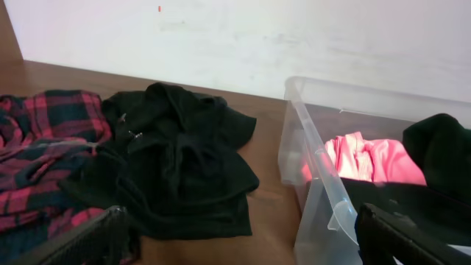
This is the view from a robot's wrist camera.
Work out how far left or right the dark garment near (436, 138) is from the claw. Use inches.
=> right by 11.6 inches
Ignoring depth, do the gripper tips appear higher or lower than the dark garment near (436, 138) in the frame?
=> lower
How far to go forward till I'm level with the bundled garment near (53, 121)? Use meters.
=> about 0.232 meters
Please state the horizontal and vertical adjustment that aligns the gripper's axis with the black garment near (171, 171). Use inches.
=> left by 3.0 inches, then down by 3.6 inches
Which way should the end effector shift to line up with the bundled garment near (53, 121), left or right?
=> left
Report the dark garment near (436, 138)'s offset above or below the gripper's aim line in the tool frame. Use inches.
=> down by 3.5 inches
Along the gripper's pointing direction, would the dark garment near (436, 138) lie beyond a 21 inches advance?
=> no
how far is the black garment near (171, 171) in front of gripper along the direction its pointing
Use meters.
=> about 0.159 meters
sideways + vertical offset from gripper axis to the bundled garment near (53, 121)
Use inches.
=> left by 10.1 inches, then down by 2.3 inches
